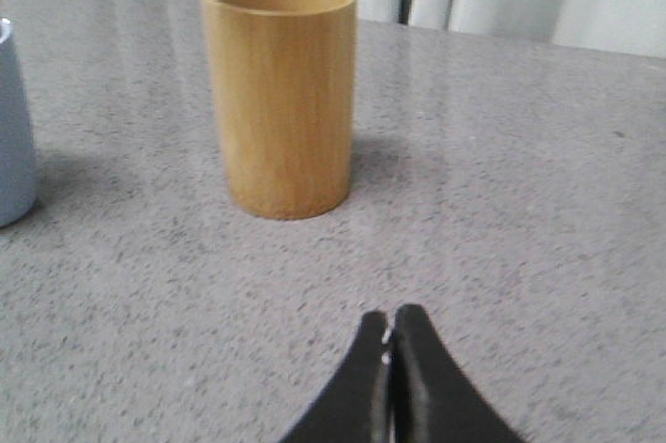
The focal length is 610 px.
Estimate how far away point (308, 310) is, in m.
0.307
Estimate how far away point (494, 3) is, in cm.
64.4
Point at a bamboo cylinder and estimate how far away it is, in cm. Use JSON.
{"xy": [278, 24], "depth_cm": 29.7}
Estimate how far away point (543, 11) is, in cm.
66.3
